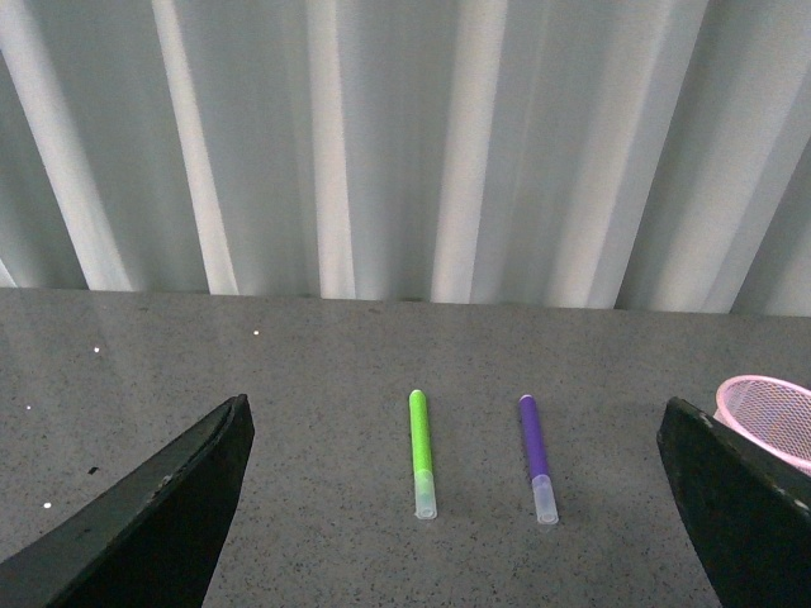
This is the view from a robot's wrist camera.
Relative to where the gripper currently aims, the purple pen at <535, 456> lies 0.10 meters to the right and 0.26 meters down.
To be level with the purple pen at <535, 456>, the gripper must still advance 0.24 meters.
